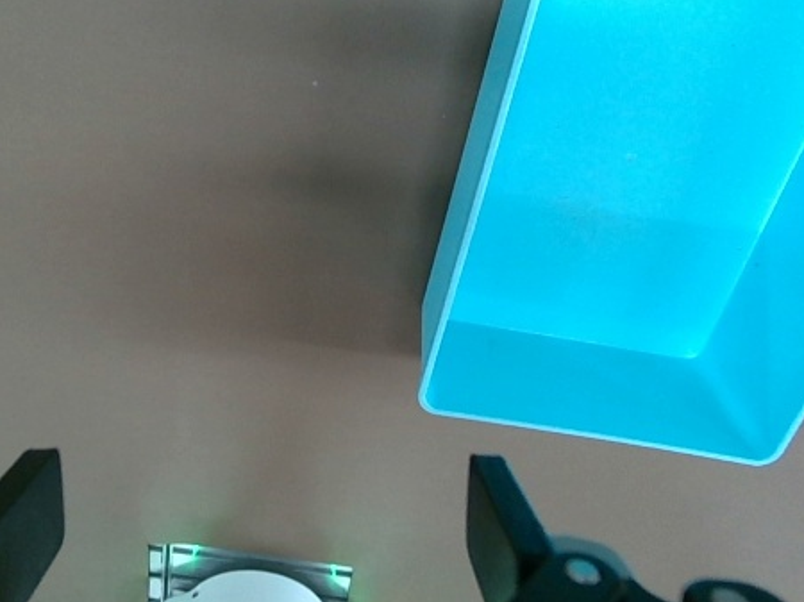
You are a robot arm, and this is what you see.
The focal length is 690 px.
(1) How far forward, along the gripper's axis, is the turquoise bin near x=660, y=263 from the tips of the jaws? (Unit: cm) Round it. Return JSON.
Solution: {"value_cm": 33}
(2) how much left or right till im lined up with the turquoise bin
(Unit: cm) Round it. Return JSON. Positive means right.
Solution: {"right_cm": 26}
